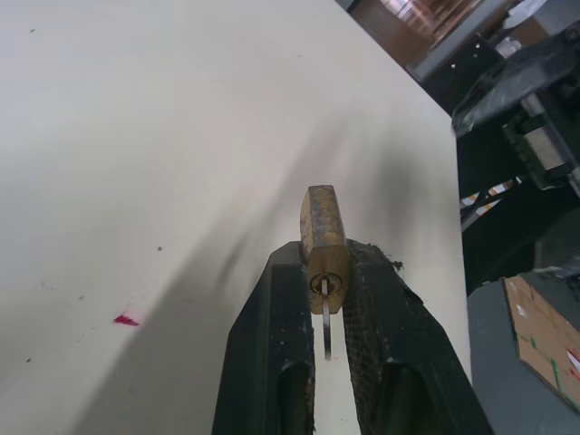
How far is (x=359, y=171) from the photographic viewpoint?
257 millimetres

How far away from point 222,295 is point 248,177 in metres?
0.07

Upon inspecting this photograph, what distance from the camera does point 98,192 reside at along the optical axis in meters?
0.13

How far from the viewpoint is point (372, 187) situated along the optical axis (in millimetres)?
258

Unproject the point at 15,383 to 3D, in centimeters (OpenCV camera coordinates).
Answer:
(-7.0, 4.2, 9.0)

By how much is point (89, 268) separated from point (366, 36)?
0.47m

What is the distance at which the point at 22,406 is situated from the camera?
88mm

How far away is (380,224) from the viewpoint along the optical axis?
238 millimetres

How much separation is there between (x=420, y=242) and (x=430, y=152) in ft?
0.50

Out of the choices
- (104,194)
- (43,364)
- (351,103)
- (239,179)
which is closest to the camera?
(43,364)

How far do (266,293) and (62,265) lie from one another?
7.5cm

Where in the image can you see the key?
(324,328)

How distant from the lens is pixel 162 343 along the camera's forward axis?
11.6cm

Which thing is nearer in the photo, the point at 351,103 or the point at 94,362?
the point at 94,362

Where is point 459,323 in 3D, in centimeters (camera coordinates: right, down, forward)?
(11.1, 6.9, 23.2)

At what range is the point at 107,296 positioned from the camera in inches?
4.46

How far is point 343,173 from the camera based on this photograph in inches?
9.59

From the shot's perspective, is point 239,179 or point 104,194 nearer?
point 104,194
